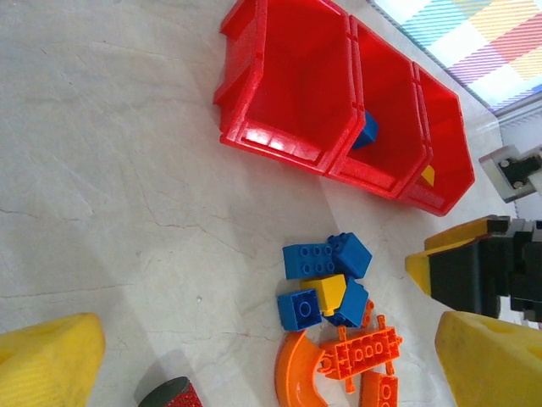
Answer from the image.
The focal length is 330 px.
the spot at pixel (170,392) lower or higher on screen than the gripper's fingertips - lower
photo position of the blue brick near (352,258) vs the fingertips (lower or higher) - higher
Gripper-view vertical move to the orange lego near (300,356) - down
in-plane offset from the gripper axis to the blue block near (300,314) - right 30 mm, down 146 mm
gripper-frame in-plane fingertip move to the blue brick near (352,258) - right 89 mm, down 127 mm
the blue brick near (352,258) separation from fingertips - 266 mm
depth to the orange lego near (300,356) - 295 mm
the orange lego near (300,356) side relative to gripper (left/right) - right
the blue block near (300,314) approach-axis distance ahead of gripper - 156 mm
